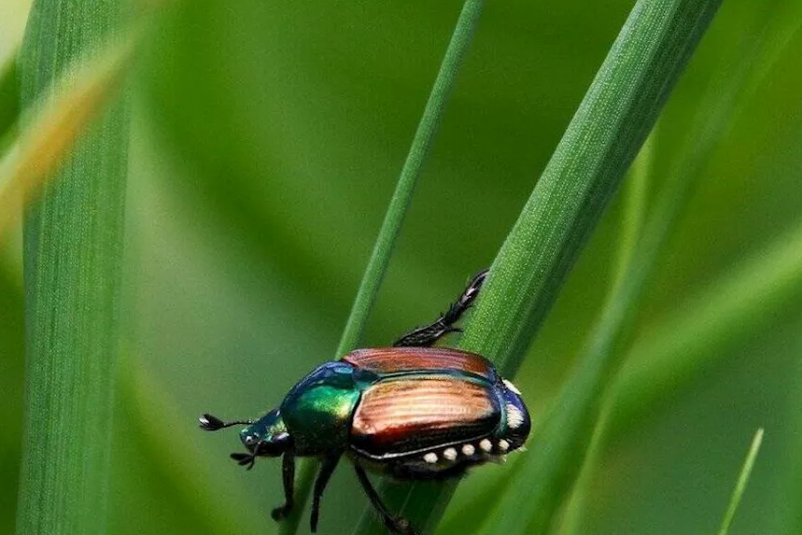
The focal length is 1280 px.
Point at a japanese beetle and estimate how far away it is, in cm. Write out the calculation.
Position in the image: (392, 416)
Edge pixels: (232, 455), (516, 387)
Span in pixels = sqrt((516 - 232)^2 + (455 - 387)^2) = 292 px
Real span: about 1.1 cm
Depth = focal length * real span / span in pixels = 1280 * 1.1 / 292 = 4.8 cm
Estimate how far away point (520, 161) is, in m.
0.057
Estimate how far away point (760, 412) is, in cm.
5.6
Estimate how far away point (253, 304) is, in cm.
5.8
